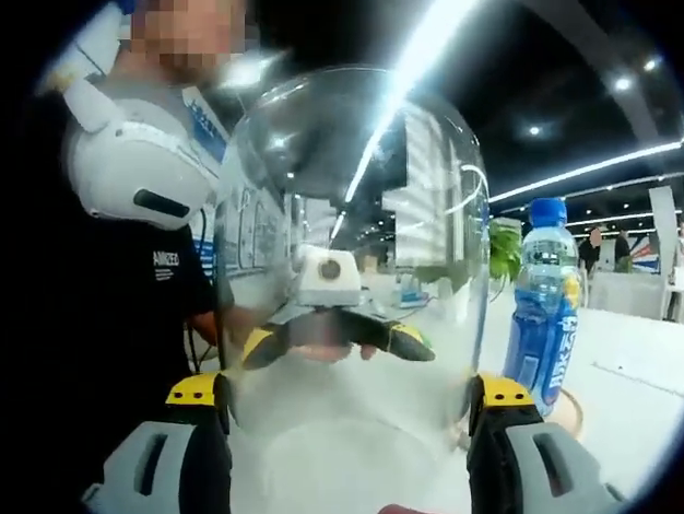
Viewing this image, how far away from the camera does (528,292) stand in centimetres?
14.7

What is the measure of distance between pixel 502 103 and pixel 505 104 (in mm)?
47

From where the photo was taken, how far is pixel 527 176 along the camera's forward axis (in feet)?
9.568

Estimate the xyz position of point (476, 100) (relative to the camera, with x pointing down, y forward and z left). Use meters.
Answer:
(-1.809, 1.841, -1.499)

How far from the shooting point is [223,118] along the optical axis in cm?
219.8

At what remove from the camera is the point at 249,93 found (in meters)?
2.098

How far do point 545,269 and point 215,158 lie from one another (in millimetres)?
2970

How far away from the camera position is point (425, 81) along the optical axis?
181.4 cm

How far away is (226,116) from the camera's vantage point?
221.4cm

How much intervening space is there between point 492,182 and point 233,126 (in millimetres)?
4396

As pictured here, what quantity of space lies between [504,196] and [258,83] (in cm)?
488.0

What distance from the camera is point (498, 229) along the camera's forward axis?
51.0cm

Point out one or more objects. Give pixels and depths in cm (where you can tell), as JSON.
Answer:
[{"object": "black shirt", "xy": [121, 325]}, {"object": "bottle", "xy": [545, 314], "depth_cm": 12.6}]

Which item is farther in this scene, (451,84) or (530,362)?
(451,84)

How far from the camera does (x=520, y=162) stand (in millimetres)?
2647

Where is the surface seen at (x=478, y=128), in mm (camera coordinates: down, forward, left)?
(-1725, 2323, -1767)

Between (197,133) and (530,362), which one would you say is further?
(197,133)
